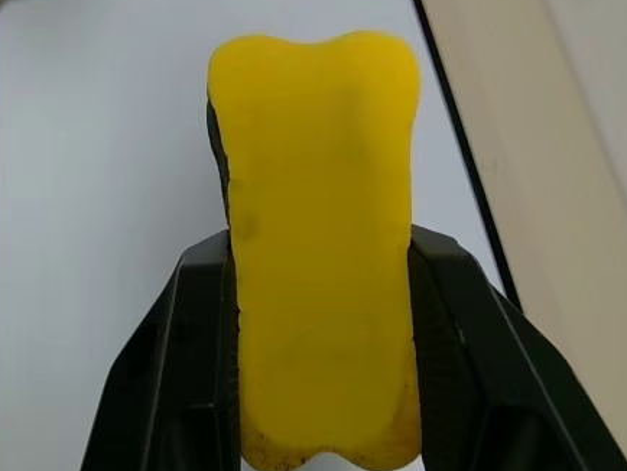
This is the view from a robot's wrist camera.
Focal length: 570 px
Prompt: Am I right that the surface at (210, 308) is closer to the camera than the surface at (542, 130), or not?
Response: yes

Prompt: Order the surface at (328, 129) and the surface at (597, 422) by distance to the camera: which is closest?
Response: the surface at (597, 422)

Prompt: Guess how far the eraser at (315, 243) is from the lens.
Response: approximately 8.3 centimeters

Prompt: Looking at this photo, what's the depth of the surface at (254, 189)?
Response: approximately 8.5 centimeters

